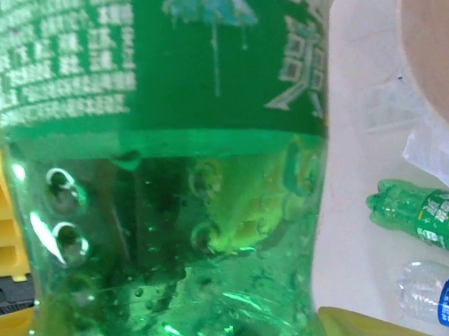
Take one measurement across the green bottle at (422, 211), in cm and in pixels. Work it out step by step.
Real size ≈ 5.4 cm
Edge pixels: (415, 236), (430, 189)
Apparent size = √((430 − 415)² + (236 − 189)²) = 49 px
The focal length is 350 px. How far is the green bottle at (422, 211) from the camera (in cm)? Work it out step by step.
Distance = focal length × real size ÷ apparent size = 350 × 5.4 ÷ 49 = 38.6 cm
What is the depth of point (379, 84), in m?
0.52
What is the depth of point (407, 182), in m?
0.41
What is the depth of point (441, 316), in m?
0.33
